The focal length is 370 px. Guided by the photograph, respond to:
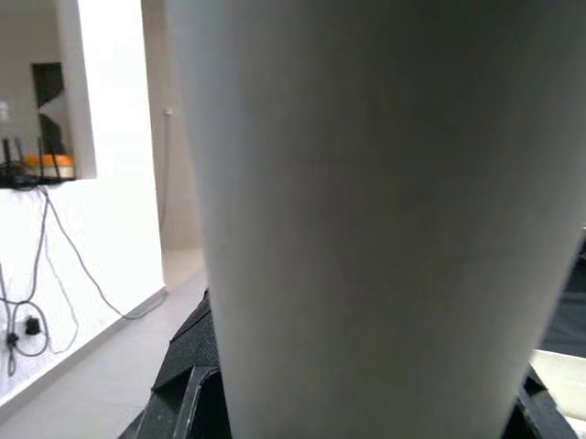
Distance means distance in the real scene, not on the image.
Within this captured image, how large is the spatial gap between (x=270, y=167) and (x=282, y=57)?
0.014m

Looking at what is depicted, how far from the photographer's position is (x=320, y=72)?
0.046 meters

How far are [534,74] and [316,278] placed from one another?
3.7cm

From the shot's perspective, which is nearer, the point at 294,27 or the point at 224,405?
the point at 294,27

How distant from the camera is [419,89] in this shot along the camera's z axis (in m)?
0.045

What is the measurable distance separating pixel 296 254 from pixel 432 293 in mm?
19

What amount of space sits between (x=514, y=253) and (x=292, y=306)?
31 mm

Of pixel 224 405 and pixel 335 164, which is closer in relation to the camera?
pixel 335 164

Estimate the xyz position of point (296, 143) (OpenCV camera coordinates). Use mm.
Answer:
(0, -10, 48)

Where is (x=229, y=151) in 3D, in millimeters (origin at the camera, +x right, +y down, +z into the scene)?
(-9, -9, 51)

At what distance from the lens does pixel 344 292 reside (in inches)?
2.04

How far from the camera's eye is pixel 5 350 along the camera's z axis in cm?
122.8

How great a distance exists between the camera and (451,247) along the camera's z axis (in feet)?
0.161

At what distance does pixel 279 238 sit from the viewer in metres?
0.051

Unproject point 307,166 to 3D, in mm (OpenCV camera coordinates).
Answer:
(2, -6, 48)

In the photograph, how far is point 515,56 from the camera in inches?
1.73

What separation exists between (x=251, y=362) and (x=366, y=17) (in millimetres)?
53

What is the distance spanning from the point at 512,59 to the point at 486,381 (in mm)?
46

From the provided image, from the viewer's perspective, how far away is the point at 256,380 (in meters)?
0.062

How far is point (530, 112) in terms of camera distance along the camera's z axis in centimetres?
4.6
